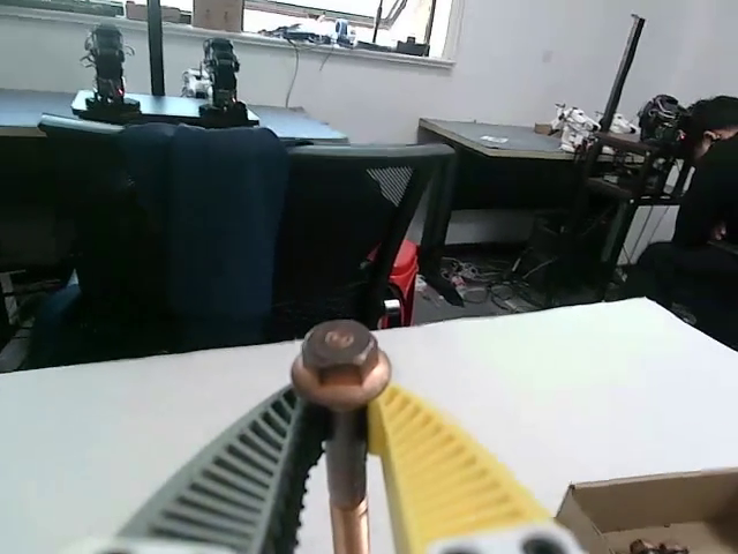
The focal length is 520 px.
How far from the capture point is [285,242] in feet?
2.61

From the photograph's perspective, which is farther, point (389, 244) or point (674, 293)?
point (674, 293)

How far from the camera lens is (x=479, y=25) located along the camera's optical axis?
2.46 metres

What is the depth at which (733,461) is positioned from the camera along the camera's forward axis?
541 millimetres

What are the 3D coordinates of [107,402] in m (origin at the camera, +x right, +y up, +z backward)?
(-0.261, -0.122, -0.518)

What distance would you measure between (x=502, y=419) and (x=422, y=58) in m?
2.25

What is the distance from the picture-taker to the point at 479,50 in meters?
2.51

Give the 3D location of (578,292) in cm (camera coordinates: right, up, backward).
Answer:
(96.5, -6.2, -243.0)

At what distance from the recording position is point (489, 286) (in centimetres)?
247.6

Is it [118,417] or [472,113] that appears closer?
[118,417]

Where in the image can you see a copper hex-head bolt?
(340,361)

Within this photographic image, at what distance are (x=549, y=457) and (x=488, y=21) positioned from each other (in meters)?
2.43

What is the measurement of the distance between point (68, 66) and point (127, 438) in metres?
2.09

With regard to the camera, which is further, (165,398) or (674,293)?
(674,293)

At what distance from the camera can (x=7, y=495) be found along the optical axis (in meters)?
0.42

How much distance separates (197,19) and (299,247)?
69.70 inches

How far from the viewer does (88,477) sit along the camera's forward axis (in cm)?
43.7

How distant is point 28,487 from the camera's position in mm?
425
